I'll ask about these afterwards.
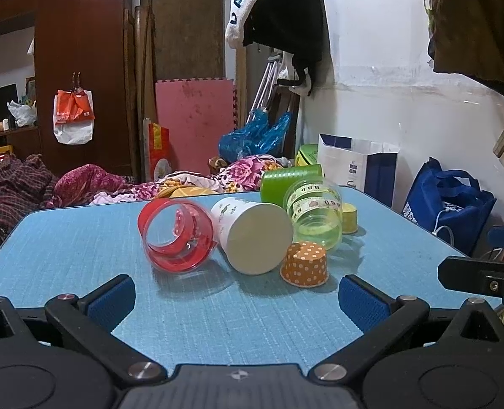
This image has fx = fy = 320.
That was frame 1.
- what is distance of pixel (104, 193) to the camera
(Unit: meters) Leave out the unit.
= 1.20
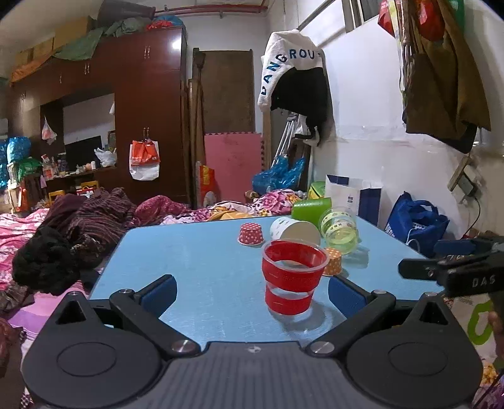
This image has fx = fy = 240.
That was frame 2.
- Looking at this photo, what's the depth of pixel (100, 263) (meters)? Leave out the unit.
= 0.90
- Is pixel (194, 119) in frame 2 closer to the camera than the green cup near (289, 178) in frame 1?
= nope
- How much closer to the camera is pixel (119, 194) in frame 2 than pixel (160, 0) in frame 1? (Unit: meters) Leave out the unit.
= 0.99
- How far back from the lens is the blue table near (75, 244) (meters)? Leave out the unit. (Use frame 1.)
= 0.34
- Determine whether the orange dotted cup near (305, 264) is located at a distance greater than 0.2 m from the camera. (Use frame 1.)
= yep
